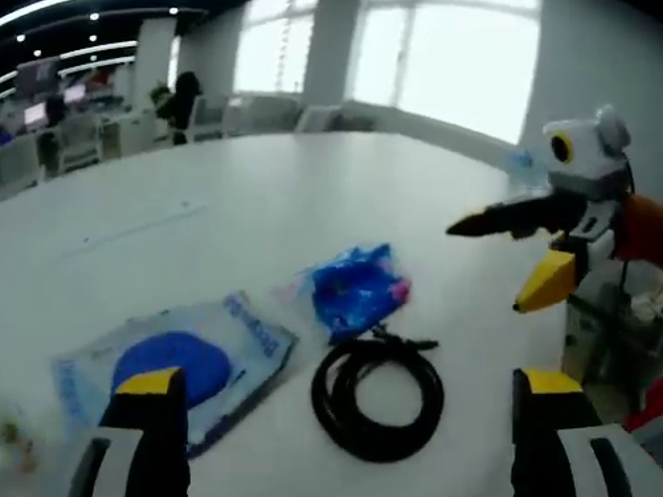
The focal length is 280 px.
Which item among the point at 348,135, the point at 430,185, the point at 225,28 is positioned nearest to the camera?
the point at 430,185

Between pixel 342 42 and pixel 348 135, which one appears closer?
pixel 348 135

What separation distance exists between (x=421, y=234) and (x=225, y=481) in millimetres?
450

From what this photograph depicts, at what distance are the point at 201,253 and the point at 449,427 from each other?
1.119 feet

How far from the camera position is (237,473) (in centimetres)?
13.3

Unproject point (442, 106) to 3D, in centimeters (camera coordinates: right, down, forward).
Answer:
(92.2, -121.3, 202.7)

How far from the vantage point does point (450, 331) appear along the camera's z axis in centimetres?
27.5

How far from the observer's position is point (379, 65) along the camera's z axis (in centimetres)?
227.0

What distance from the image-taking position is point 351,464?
0.15 meters

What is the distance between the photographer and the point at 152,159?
2.380 ft

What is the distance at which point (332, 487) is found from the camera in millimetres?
134

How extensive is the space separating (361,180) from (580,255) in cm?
60.7

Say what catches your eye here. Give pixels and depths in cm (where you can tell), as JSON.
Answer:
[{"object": "bench", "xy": [244, 196], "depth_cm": 52.1}, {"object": "crumpled bag", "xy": [356, 288], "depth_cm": 29.9}, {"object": "coiled cable", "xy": [377, 394]}]

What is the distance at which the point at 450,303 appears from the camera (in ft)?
1.04

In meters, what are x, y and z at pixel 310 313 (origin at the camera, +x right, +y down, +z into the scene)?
(-0.022, 0.066, 0.278)

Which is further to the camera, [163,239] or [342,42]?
[342,42]

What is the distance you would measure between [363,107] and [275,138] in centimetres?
179.4

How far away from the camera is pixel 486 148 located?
1.89 metres
